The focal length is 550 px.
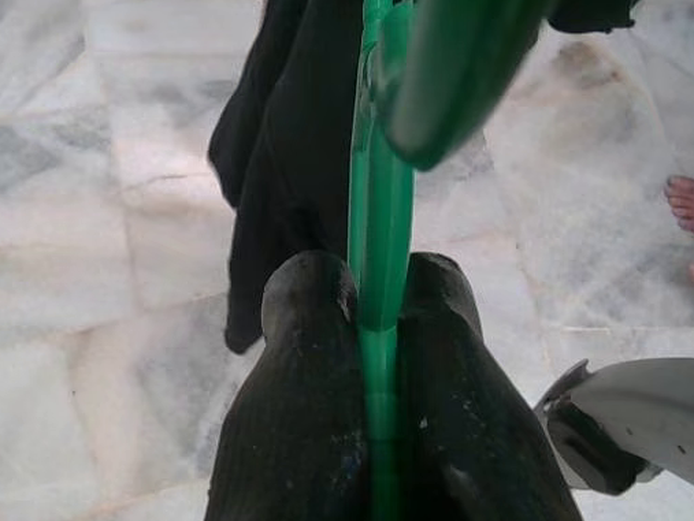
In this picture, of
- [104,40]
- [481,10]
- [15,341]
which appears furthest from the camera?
[104,40]

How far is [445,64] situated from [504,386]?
1.73 inches

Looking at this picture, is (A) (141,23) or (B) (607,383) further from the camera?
(A) (141,23)

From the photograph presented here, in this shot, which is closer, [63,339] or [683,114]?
[63,339]

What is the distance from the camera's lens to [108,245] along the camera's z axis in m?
0.81

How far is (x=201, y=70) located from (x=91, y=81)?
0.589 ft

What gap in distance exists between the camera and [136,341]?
0.78 metres

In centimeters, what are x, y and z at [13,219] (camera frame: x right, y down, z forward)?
(-50.5, -6.2, 80.5)

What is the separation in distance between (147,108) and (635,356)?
863mm

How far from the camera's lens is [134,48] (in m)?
0.89

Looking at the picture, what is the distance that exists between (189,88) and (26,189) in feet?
0.98

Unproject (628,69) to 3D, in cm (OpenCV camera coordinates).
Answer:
(49.9, -33.9, 99.0)

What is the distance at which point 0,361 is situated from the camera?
0.76 m

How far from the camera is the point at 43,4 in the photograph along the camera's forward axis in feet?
2.94

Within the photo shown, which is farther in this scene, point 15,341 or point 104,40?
point 104,40

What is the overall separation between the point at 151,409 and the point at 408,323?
0.78 metres

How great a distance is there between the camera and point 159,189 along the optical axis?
33.09 inches

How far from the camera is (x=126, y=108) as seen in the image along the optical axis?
86.6 cm

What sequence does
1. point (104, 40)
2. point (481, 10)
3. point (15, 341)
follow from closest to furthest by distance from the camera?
1. point (481, 10)
2. point (15, 341)
3. point (104, 40)

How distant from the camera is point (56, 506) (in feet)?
2.39

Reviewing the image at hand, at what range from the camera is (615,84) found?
979mm

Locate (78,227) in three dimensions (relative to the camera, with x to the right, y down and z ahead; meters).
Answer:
(-0.406, -0.050, 0.813)

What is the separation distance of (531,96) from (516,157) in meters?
0.12
